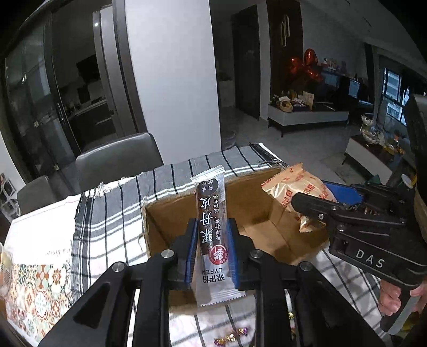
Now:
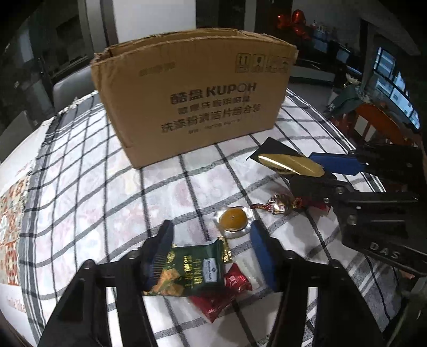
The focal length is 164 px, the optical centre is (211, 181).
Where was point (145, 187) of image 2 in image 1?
[201, 329]
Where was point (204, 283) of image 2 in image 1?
out of view
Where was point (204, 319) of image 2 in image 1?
out of view
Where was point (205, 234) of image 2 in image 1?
out of view
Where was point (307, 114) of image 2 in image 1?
hidden
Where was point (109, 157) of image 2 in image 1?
hidden
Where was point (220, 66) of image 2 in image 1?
hidden
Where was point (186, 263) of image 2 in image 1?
out of view
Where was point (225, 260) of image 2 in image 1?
out of view
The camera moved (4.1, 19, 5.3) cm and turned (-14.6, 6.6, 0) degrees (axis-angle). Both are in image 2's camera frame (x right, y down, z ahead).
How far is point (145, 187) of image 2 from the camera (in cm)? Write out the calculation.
Match in image 1: (201, 329)
Lens distortion: too large to triangulate
Depth by eye ≈ 19.7 cm
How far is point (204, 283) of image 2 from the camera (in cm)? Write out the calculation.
Match in image 1: out of view, so can't triangulate
Depth by eye ≈ 11.6 cm
